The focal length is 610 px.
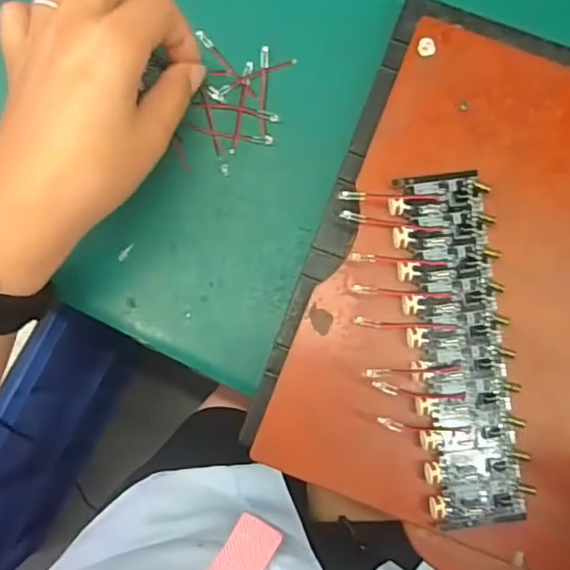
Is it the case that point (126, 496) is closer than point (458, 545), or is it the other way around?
point (458, 545)

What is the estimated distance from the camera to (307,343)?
0.969 ft

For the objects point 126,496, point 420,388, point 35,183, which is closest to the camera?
point 35,183

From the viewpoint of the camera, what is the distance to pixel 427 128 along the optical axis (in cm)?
30.7

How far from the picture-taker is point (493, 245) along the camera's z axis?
29.7 centimetres

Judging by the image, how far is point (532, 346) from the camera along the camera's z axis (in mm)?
296

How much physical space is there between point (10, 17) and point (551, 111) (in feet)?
0.850

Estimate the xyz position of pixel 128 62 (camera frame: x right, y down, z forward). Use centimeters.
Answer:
(-6.8, -9.5, 26.8)

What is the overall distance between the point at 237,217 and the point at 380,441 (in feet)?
0.461

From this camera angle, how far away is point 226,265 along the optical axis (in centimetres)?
33.5

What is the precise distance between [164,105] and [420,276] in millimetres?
146

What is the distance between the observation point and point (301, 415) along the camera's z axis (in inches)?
11.44

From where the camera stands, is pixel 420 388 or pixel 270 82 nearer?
pixel 420 388

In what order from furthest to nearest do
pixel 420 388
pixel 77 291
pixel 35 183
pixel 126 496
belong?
pixel 126 496 → pixel 77 291 → pixel 420 388 → pixel 35 183

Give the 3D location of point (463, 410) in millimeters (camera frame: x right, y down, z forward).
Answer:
(83, 59, 287)

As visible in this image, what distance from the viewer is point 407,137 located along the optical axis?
0.306 meters

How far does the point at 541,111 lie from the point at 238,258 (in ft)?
0.539

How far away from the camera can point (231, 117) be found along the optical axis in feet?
1.118

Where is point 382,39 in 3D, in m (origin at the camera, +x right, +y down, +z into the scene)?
(0.051, -0.130, 0.342)

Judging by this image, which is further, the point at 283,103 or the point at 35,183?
the point at 283,103

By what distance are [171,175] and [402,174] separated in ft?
0.402

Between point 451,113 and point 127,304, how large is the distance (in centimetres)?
19.1

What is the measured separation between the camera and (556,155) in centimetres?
30.8
